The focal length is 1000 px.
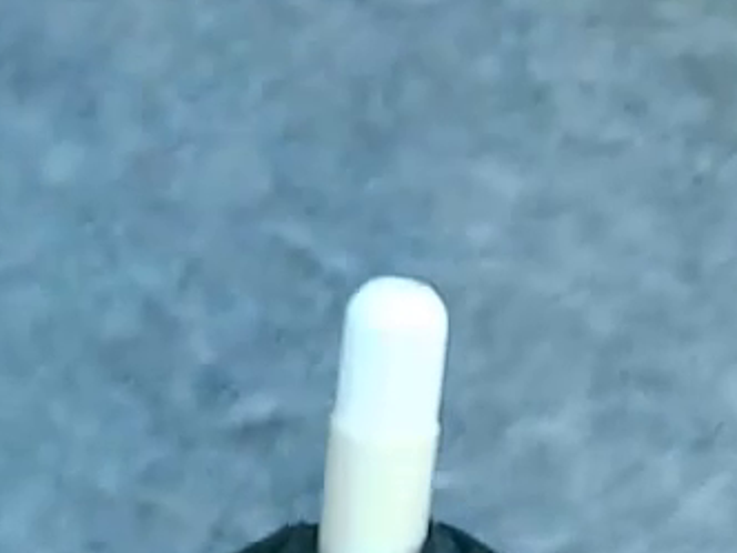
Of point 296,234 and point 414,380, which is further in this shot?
point 296,234

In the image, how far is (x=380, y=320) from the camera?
0.114 meters

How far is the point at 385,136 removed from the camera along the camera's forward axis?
0.151 meters

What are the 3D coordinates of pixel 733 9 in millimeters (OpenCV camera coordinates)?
(53, -38, 146)

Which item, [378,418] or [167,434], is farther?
[167,434]

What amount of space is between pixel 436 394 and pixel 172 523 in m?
0.056

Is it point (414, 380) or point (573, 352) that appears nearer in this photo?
point (414, 380)

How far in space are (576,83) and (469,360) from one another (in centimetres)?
4.3

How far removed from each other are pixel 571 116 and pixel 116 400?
0.080 meters

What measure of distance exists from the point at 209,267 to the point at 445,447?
0.045 metres

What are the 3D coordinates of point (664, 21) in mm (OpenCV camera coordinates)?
(43, -37, 147)

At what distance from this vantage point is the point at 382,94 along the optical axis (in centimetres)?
15.1

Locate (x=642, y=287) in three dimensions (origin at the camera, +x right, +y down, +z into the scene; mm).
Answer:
(40, 2, 145)

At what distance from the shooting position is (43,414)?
6.10 inches

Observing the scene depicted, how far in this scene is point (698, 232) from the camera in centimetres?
14.5

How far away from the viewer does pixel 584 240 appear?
147 mm

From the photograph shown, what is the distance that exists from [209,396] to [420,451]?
0.046 m

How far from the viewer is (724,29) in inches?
5.74

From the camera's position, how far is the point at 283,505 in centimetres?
15.0

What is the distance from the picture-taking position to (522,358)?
0.481ft
